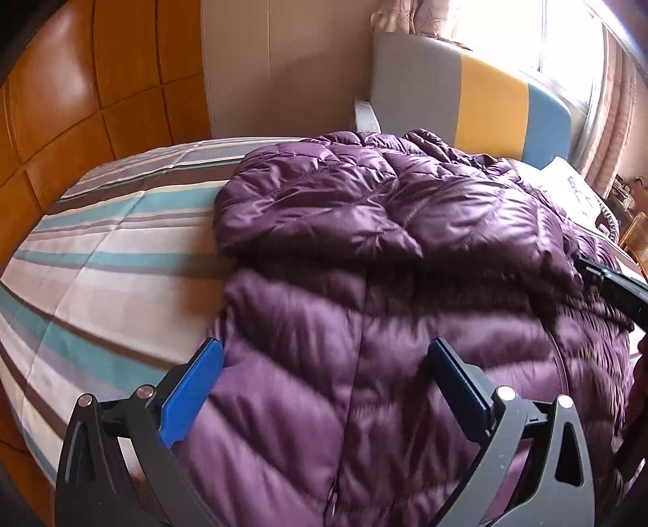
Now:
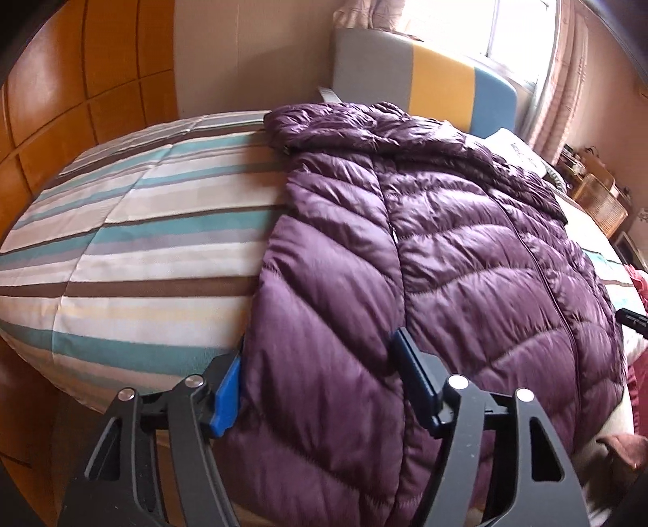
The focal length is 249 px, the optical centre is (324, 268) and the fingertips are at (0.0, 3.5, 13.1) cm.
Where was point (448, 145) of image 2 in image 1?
[513, 251]
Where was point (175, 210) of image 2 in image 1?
[103, 329]
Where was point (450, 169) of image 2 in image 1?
[508, 290]
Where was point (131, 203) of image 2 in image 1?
[77, 292]
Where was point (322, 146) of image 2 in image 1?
[279, 254]
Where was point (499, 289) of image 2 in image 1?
out of view
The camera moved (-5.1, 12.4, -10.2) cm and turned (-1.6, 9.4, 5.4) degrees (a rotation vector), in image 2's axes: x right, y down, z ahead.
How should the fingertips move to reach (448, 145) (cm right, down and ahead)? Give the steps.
Same point in image 1: (513, 251)
Lens distortion: too large to triangulate
Estimated depth ≈ 25.0 cm
Right of the camera ≈ 15.3 cm
Down from the camera ≈ -15.1 cm
From the fingertips = (right, down, depth) - fingertips = (15.3, -15.1, 25.0) - (0.0, 3.5, 13.1) = (15.3, -18.6, 11.9) cm
Would closing now pinch that exact spot? no
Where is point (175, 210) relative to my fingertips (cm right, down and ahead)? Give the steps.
Same point in image 1: (103, 329)
Lens distortion: too large to triangulate
Estimated depth ≈ 21.1 cm
Right of the camera ≈ -14.8 cm
Down from the camera ≈ -5.8 cm
From the fingertips = (right, down, depth) - fingertips = (-14.8, -5.8, 21.1) - (0.0, 3.5, 13.1) = (-14.8, -9.3, 8.0) cm
Would closing now pinch that exact spot? no
